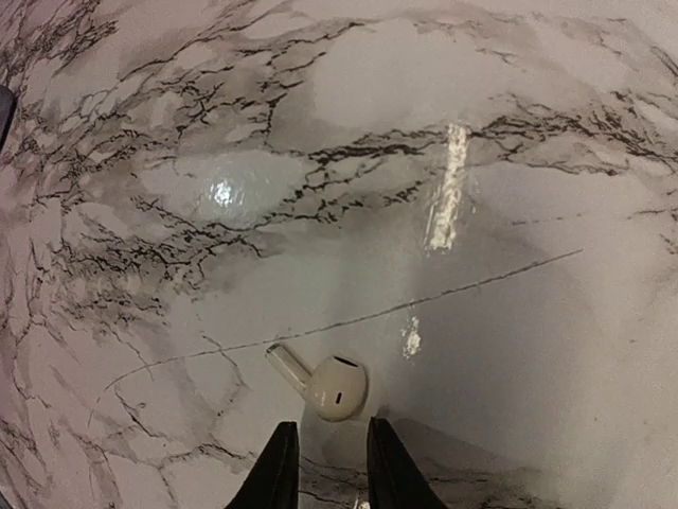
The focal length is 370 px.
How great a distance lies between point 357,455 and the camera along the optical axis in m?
0.098

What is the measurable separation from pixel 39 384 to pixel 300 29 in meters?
0.227

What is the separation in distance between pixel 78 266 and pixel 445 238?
6.26 inches

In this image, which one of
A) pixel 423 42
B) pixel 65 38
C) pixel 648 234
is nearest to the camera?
pixel 648 234

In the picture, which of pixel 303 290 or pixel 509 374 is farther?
pixel 303 290

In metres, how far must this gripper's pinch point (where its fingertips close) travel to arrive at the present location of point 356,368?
0.021

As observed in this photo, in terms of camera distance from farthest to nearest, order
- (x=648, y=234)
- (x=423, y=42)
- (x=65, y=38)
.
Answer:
(x=65, y=38), (x=423, y=42), (x=648, y=234)

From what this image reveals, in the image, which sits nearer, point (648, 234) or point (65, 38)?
point (648, 234)

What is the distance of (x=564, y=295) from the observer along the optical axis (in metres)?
0.084

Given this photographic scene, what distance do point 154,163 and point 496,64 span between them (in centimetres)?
13.0

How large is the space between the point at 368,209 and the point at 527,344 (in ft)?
0.191

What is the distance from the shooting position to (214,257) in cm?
11.9

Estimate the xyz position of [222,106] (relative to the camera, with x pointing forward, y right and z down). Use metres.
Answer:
(0.124, -0.040, -0.054)

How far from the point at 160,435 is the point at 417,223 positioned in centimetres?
12.4

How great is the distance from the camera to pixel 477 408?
0.088 metres

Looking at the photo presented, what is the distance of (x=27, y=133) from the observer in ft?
0.608

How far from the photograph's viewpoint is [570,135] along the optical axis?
86mm

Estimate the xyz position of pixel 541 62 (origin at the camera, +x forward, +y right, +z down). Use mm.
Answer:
(89, 65, -59)

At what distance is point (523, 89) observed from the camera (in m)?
0.091

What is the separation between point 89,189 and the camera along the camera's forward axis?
5.81 inches

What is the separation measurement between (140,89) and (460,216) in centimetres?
14.8

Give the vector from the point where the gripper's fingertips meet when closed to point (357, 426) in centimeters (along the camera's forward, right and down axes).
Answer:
(0.5, 0.7, -0.1)

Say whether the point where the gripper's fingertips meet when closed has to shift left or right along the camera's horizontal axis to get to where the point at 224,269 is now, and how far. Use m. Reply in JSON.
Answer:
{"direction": "left", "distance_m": 0.036}

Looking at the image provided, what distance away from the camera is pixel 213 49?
130 millimetres

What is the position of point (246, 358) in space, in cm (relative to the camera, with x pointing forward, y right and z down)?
(11.2, -2.7, 3.4)

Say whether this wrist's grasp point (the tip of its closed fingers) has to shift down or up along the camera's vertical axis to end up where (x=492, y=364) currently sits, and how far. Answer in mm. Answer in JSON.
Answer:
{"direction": "up", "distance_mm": 22}

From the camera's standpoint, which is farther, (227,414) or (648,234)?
(227,414)
